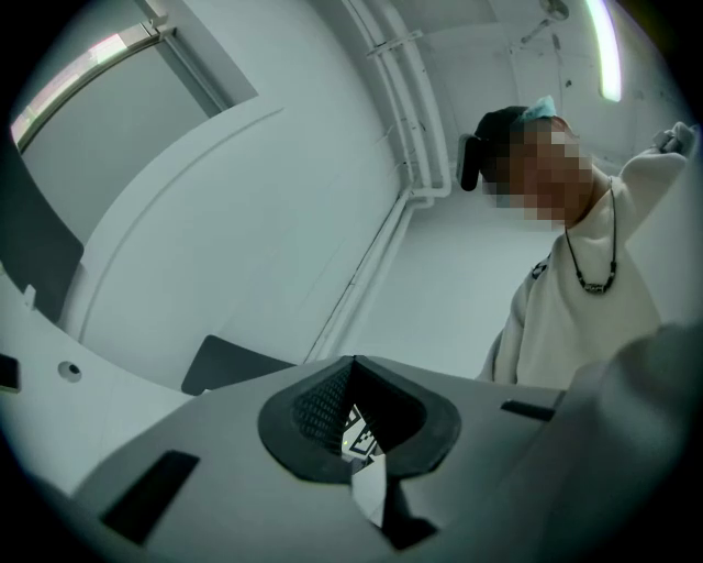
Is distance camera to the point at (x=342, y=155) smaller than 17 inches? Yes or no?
no

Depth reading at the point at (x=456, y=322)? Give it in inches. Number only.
39.7

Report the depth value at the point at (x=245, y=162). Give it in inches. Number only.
19.5

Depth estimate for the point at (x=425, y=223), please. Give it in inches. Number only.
64.4

